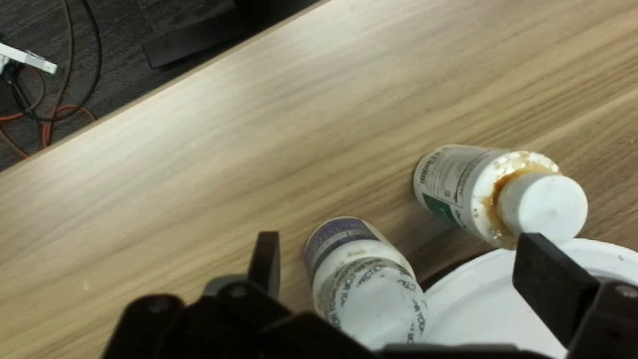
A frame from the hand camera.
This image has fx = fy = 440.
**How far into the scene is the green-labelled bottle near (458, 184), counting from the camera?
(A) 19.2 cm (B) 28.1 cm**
(A)

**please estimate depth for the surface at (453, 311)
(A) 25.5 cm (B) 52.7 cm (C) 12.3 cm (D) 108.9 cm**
(A)

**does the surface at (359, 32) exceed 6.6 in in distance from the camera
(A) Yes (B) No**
(A)

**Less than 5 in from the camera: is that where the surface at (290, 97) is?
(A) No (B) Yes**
(A)

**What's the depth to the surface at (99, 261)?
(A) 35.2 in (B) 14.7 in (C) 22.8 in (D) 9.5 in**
(D)

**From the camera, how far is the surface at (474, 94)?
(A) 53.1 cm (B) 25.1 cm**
(B)

